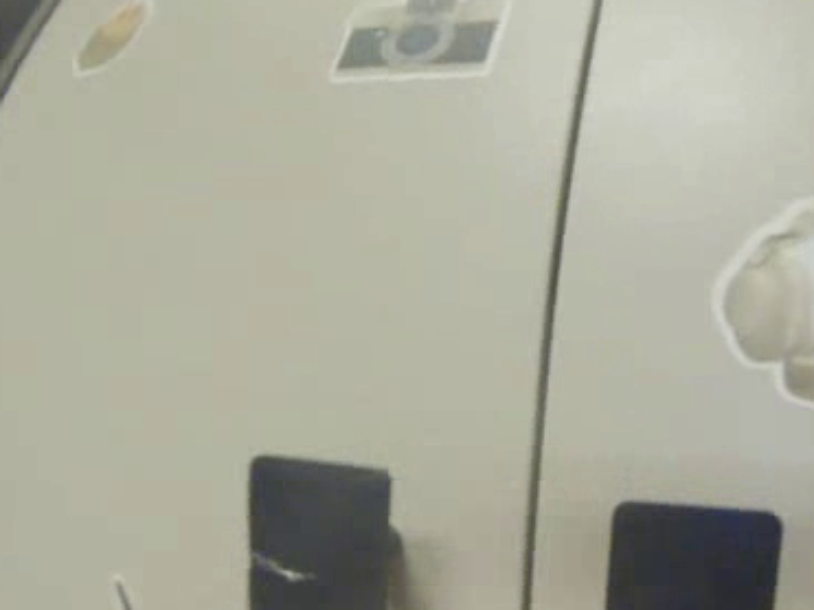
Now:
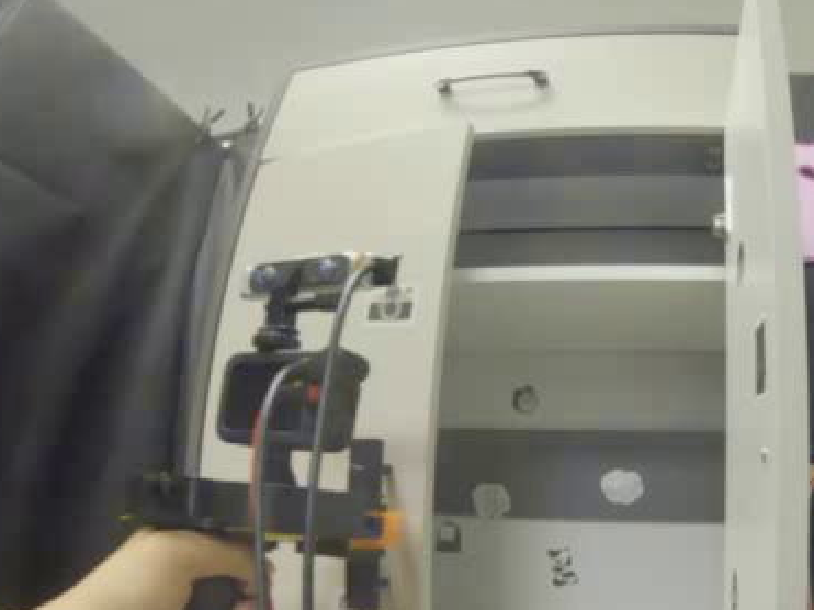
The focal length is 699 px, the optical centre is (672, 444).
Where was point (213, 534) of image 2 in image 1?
moved
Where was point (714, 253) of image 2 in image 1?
out of view
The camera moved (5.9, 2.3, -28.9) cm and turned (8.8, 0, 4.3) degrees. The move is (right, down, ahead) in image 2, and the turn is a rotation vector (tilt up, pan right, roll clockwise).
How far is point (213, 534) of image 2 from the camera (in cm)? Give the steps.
Match in image 1: it moved, so can't triangulate
Depth by eye: about 31.0 cm
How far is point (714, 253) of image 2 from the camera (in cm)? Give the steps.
Match in image 1: out of view, so can't triangulate
Depth by eye: about 88.1 cm
